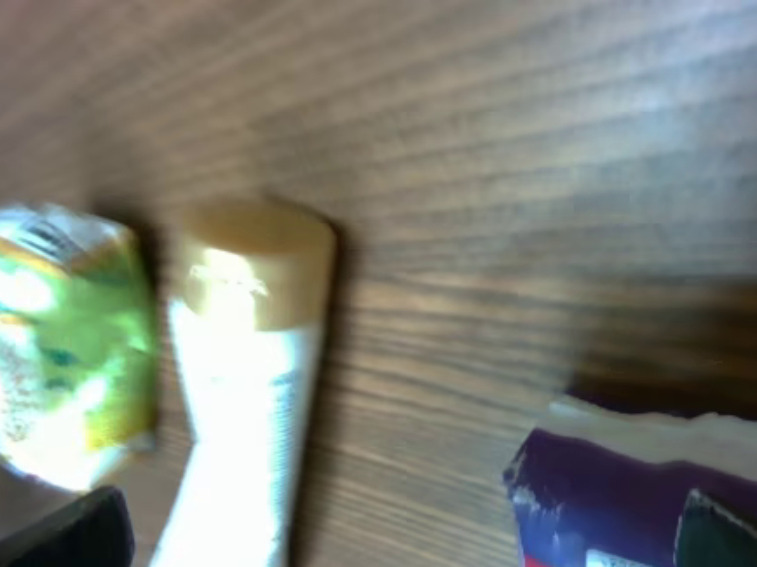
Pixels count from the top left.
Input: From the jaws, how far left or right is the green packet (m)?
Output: 0.133 m left.
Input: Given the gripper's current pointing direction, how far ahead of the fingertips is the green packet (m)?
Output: 0.121 m.
